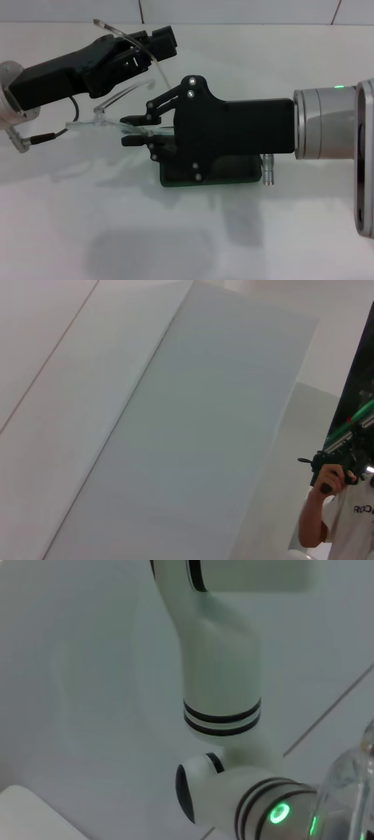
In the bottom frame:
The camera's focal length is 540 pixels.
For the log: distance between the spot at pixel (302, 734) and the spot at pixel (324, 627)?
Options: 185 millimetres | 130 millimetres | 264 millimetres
130 millimetres
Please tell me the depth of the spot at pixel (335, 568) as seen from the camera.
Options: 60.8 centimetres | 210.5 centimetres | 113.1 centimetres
60.8 centimetres
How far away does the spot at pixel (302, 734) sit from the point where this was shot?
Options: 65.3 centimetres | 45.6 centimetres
65.3 centimetres
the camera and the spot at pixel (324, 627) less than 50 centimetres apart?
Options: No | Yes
No
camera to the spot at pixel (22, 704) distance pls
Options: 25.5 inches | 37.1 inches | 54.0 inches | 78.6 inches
25.5 inches
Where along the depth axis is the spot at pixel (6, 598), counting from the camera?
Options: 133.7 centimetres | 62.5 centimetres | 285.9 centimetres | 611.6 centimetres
62.5 centimetres
